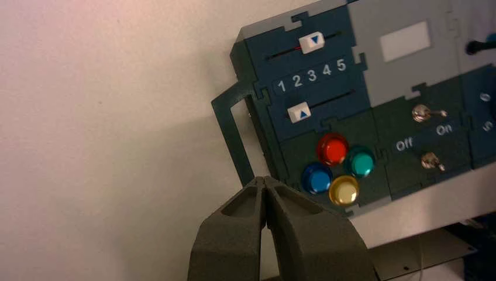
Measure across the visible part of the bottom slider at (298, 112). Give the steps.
True size ≈ 1.8 cm
Opposite edges: (289, 116), (309, 108)
Apparent size = √((309 - 289)² + (116 - 108)²) = 22 px
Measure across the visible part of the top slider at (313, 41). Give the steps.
True size ≈ 2.1 cm
Opposite edges: (300, 47), (323, 38)
Apparent size = √((323 - 300)² + (47 - 38)²) = 25 px
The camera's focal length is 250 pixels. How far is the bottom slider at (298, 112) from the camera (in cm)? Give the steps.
Distance from the camera = focal length × true size / apparent size = 250 × 1.8 / 22 = 20.5 cm
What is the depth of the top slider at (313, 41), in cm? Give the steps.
Distance from the camera = focal length × true size / apparent size = 250 × 2.1 / 25 = 21.0 cm
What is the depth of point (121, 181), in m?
0.323
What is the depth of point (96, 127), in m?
0.306
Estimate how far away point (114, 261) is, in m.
0.344
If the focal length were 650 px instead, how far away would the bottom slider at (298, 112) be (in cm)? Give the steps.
Distance from the camera = focal length × true size / apparent size = 650 × 1.8 / 22 = 53.2 cm
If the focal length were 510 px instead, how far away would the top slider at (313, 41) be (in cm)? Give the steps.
Distance from the camera = focal length × true size / apparent size = 510 × 2.1 / 25 = 42.8 cm
